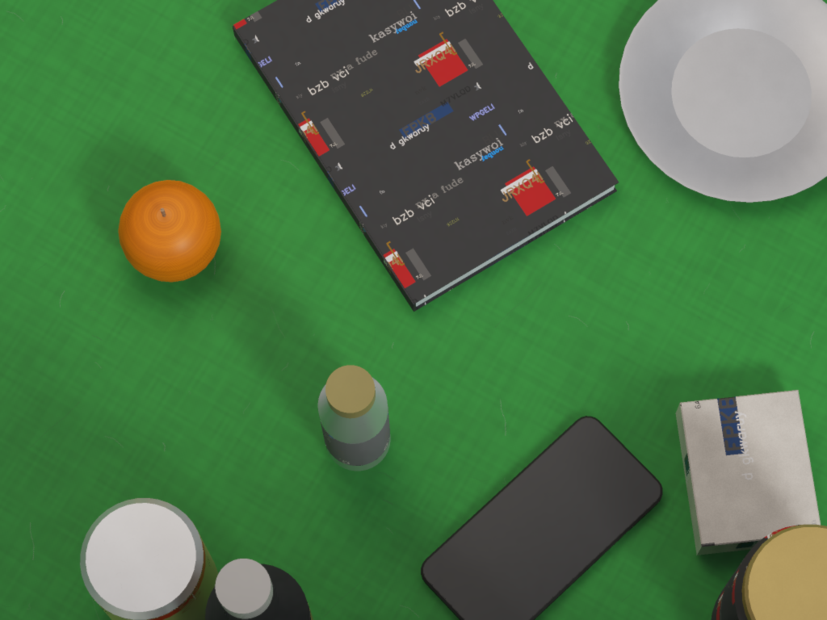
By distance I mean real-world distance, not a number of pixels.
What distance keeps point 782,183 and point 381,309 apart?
28.3 cm

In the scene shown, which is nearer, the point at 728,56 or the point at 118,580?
the point at 118,580

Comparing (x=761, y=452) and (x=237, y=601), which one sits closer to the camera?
(x=237, y=601)

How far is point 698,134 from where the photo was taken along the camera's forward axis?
1506mm

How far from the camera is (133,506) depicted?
4.347 ft

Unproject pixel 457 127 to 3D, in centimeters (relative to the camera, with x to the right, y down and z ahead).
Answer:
(3.0, -12.4, 149.6)

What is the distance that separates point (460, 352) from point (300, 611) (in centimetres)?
26.6

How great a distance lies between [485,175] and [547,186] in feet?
0.138

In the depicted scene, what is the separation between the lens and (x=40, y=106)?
1523 millimetres

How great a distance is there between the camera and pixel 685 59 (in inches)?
59.95

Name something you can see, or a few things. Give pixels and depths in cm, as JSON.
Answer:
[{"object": "bottle", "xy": [354, 418], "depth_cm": 134.2}, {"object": "box", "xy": [745, 469], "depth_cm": 141.0}]

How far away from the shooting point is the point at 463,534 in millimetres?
1421

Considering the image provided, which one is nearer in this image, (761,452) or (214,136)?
(761,452)

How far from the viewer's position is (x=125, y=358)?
146.8 centimetres

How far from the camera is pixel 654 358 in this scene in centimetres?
146.3

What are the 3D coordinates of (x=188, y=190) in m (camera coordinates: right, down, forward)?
(-0.148, -0.079, 1.447)

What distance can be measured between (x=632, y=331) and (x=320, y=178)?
237 mm

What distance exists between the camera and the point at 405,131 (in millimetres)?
1495
